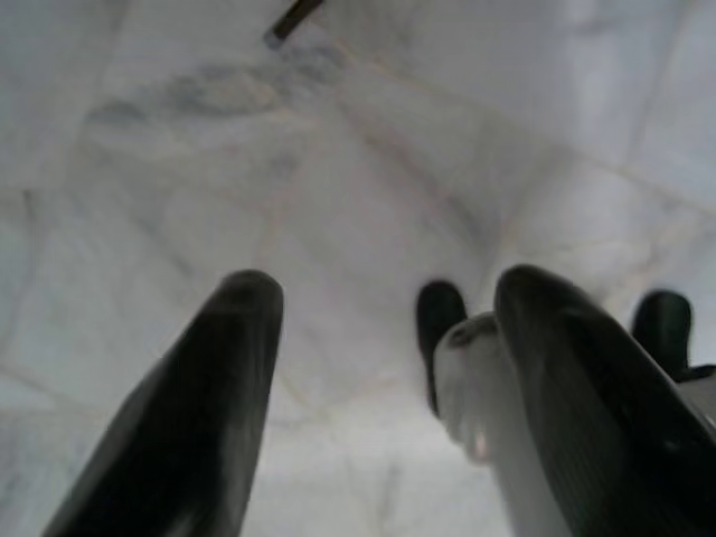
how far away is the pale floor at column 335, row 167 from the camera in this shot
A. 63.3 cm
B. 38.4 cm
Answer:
A
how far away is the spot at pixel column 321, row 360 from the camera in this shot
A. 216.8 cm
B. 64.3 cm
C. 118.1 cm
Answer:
B
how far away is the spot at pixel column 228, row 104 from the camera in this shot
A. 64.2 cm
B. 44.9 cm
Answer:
A
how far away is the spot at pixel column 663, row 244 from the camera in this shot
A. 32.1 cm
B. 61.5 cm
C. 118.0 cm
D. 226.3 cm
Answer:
B
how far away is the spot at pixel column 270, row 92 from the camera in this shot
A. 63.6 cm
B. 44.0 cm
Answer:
A
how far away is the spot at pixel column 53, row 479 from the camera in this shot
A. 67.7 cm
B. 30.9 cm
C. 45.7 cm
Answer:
A
